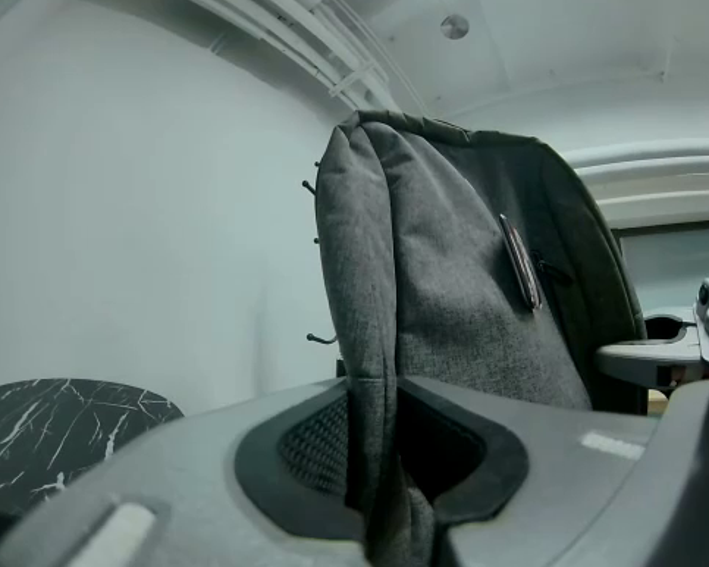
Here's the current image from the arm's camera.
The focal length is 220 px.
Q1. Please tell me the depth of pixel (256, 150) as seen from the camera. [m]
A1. ~1.196 m

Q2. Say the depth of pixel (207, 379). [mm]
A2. ~989 mm

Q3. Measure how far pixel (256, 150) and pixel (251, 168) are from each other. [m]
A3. ~0.131 m

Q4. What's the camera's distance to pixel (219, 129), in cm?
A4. ~101.1 cm

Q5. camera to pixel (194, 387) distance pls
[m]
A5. ~0.934 m

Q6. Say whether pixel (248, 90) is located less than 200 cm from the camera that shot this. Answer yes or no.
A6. Yes

